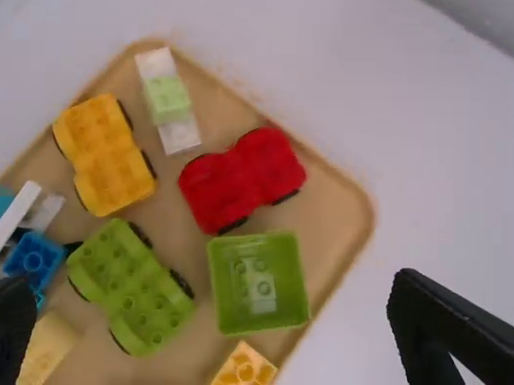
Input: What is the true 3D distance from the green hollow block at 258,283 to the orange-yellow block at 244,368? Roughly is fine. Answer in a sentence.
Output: The distance separating the green hollow block at 258,283 and the orange-yellow block at 244,368 is roughly 0.06 meters.
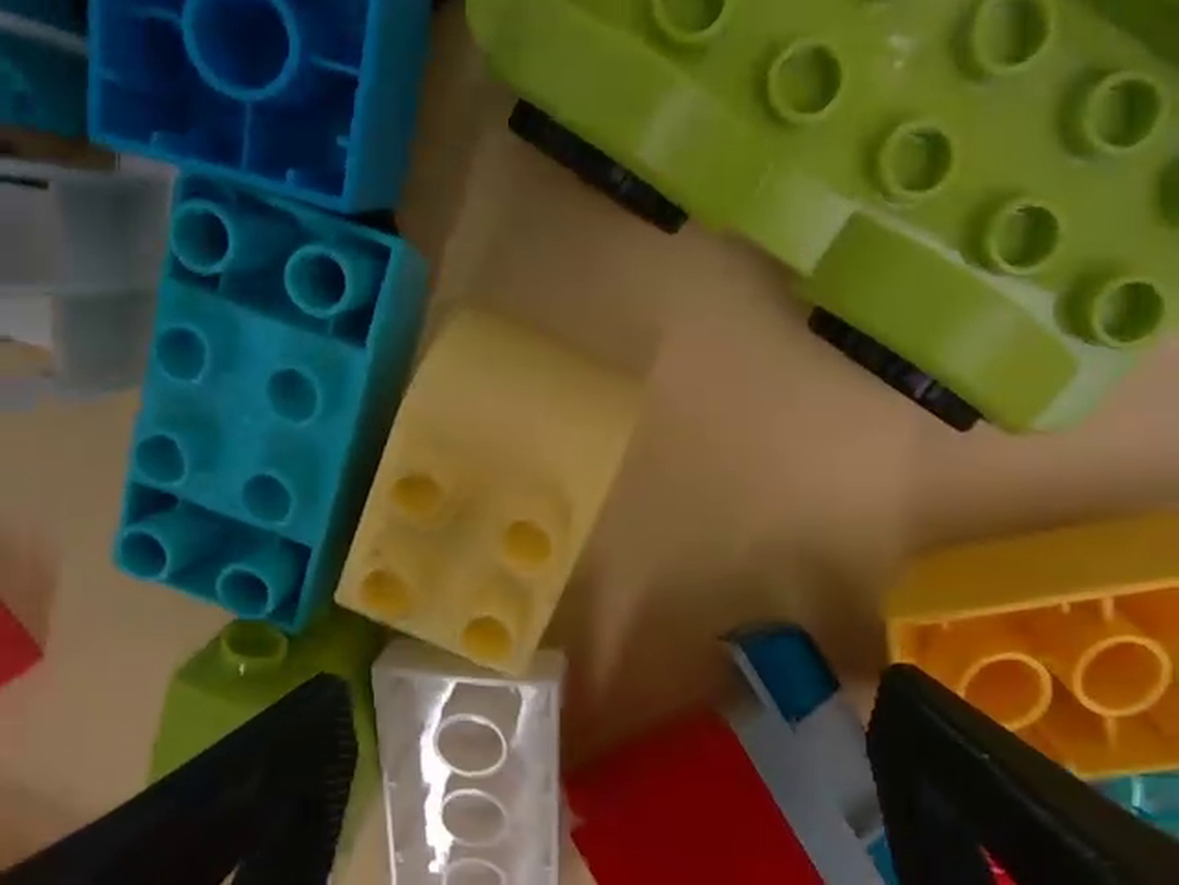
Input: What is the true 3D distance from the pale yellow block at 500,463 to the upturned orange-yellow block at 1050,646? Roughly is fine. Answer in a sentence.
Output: The distance separating the pale yellow block at 500,463 and the upturned orange-yellow block at 1050,646 is roughly 0.09 meters.
